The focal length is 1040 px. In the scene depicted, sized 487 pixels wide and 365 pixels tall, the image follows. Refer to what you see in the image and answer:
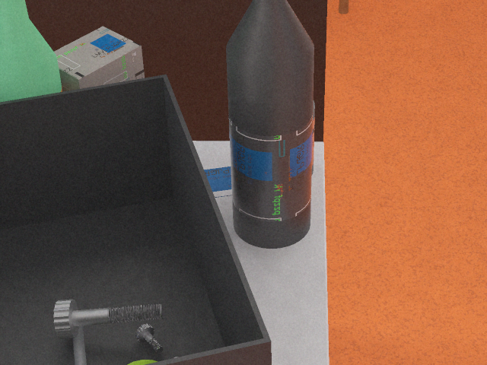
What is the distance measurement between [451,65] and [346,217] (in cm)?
68.4

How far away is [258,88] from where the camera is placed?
1.019 metres

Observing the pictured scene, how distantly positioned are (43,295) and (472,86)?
1802mm

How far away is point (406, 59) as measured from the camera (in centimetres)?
277.8

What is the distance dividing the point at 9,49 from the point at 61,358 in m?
0.321

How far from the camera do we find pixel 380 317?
2.053 metres

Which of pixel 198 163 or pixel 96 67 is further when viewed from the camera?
pixel 96 67

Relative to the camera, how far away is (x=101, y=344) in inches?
41.08

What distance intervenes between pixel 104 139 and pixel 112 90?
6.3cm

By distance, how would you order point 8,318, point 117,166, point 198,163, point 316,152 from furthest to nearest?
1. point 316,152
2. point 117,166
3. point 8,318
4. point 198,163

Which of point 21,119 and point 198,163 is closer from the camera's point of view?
point 198,163

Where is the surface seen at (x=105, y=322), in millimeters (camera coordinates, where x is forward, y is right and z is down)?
(1022, -136, 137)

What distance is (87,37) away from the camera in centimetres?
119.2

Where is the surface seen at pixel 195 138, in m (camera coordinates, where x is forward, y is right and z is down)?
(1.744, -0.081, -0.075)

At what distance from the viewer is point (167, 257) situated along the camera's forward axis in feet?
3.742

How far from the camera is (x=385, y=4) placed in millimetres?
3011

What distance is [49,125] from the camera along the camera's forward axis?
3.658ft

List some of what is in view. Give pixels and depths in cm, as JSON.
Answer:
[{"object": "bolt", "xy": [148, 336], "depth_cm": 103.3}]
